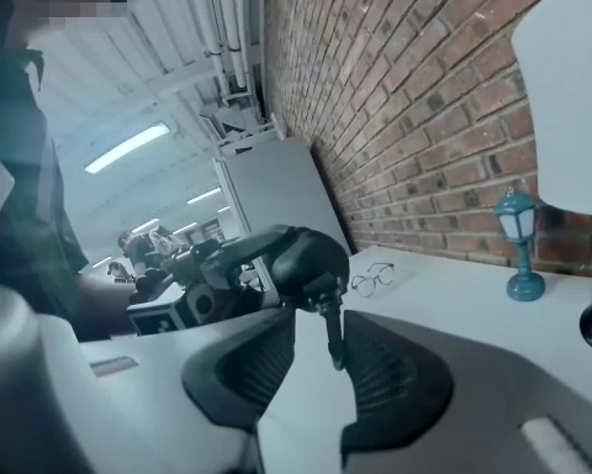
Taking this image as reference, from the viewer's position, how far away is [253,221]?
1.01 metres

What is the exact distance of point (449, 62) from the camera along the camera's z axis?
188 millimetres

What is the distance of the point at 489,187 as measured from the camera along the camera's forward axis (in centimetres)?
24.5

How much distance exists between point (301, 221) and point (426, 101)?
2.686ft

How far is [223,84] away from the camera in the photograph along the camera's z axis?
1.43 m

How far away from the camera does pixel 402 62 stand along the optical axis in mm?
283

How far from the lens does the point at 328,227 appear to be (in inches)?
41.57

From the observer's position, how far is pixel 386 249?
748mm

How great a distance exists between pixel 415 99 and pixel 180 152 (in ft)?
12.07

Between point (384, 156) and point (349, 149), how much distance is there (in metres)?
0.23

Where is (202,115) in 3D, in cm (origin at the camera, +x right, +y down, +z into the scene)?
(-119.5, -145.0, 194.2)

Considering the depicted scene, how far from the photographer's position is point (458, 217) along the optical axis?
13.90 inches

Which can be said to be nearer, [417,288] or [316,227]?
[417,288]

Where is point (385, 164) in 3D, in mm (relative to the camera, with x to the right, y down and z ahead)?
(294, -239, 544)

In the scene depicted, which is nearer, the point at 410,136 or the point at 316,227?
the point at 410,136

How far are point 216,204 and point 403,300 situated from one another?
12.664 feet

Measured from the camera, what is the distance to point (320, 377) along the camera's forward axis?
0.973 feet

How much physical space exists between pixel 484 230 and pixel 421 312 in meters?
0.24

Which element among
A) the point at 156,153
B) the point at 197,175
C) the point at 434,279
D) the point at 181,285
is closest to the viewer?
the point at 181,285

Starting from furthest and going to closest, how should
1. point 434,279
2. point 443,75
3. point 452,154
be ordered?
1. point 434,279
2. point 452,154
3. point 443,75

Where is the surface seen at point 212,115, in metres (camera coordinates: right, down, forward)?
(-1.067, -1.449, 1.956)

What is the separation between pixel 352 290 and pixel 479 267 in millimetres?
361

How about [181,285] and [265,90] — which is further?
[265,90]
